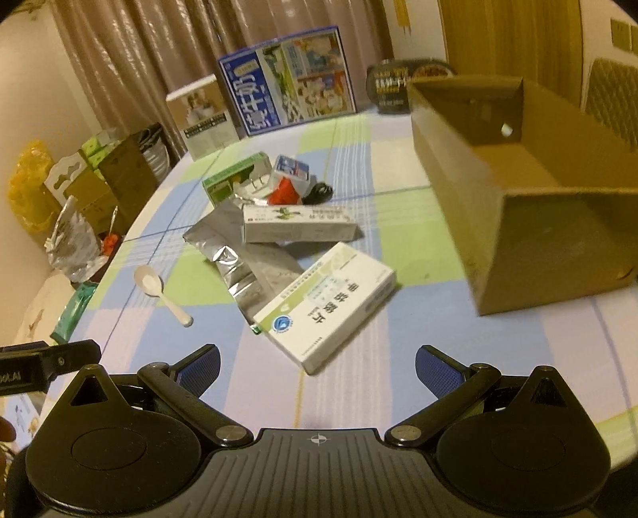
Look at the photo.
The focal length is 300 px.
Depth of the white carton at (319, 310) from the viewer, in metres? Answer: 0.259
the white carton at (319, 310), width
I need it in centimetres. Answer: 7.4
